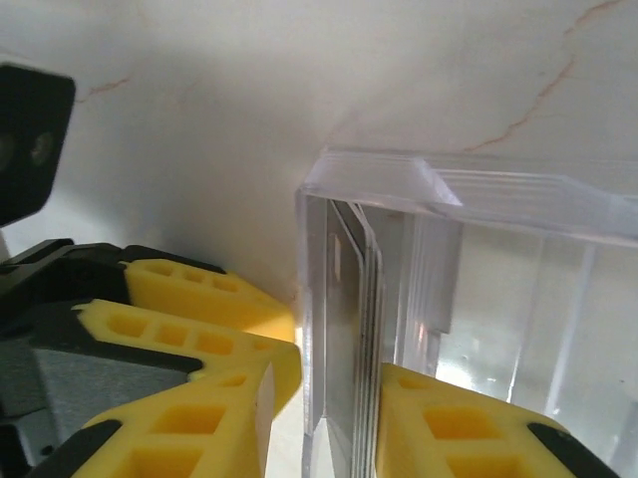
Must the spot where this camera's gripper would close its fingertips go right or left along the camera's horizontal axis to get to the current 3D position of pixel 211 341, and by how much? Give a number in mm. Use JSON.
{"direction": "left", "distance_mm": 31}

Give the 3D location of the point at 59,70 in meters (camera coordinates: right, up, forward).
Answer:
(-0.114, 0.075, 0.171)

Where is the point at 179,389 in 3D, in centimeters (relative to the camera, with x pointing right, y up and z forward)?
(-2.6, -2.9, 7.4)

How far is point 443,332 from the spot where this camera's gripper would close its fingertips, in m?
0.050

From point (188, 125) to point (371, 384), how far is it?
0.113 meters

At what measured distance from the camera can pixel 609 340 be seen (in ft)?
0.343

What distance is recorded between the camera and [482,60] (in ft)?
0.324

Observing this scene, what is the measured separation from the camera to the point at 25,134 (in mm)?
99

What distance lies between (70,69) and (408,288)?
0.551 feet

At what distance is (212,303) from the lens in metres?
0.138

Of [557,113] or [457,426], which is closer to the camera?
[457,426]

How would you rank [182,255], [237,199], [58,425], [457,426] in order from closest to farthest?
[457,426] → [58,425] → [237,199] → [182,255]

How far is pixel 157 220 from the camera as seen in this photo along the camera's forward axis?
171 millimetres

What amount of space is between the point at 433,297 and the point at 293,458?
110mm

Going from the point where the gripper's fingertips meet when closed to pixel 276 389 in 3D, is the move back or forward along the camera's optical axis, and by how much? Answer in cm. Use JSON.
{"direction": "forward", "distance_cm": 1.8}

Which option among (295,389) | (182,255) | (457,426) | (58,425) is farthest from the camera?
(182,255)

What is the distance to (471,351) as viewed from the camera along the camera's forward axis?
123 millimetres

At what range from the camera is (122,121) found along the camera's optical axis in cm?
16.3

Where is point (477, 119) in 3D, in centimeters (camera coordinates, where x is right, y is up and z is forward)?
(4.2, 3.2, 10.4)

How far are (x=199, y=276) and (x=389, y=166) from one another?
81mm

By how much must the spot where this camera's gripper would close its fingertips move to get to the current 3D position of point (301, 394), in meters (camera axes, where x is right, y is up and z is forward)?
(-0.008, -0.032, 0.070)

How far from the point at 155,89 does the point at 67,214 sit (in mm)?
96

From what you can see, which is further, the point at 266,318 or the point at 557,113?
the point at 266,318

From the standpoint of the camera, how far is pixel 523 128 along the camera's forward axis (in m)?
0.099

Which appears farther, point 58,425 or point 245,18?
point 245,18

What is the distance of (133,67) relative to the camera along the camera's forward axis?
151 millimetres

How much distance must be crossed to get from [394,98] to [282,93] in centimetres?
3.7
